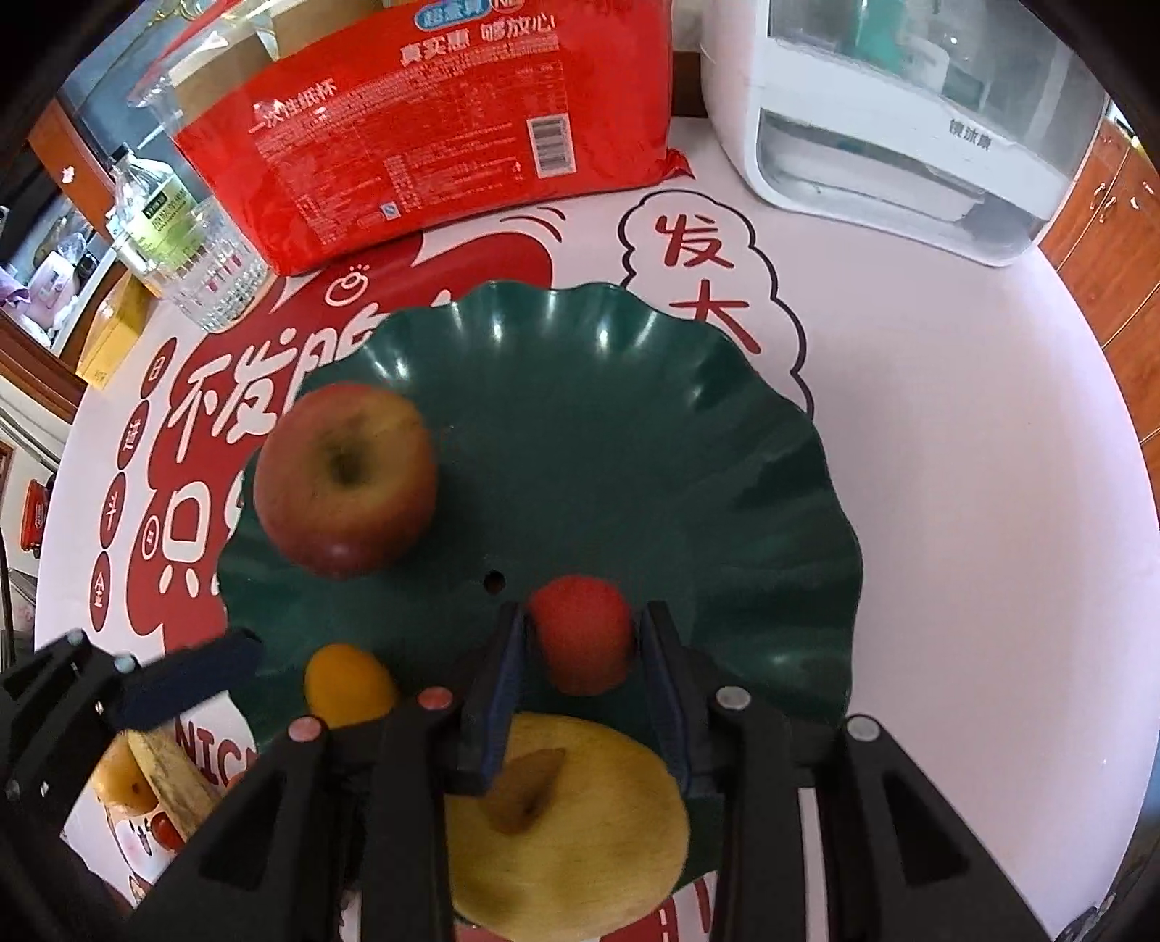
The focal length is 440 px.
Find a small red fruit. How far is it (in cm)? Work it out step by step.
Location: (580, 632)
Edges: (539, 647), (631, 620)
Apparent size = √((631 − 539)² + (647 − 620)²) = 96 px
Physical size ≈ 2.6 cm
Depth = focal length × physical size ÷ apparent size = 440 × 2.6 ÷ 96 = 11.9 cm
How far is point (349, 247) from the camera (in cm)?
22.1
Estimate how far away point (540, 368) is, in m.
0.166
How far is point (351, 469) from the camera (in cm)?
11.8
